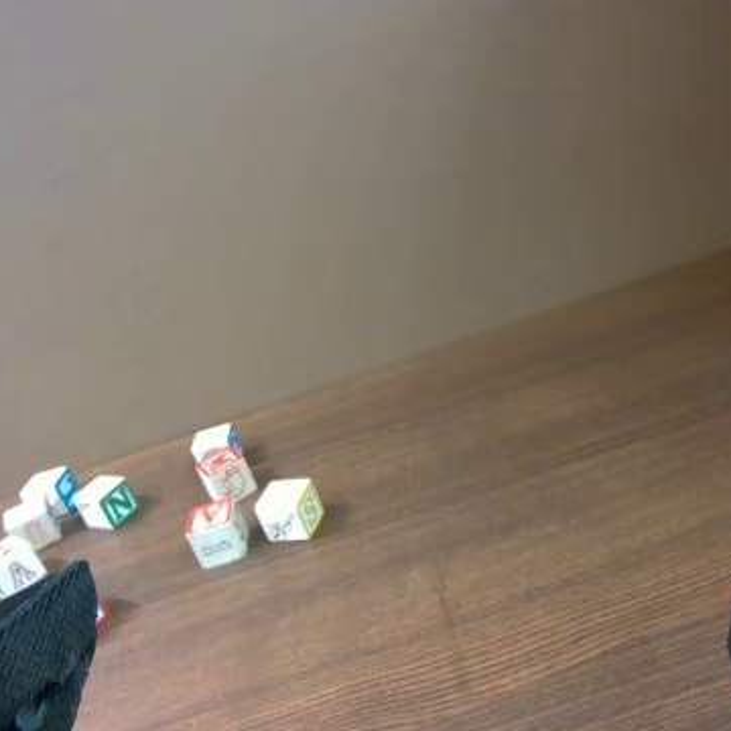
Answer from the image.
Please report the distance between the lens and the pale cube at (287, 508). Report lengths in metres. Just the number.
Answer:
0.424
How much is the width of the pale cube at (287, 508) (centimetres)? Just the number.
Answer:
4.2
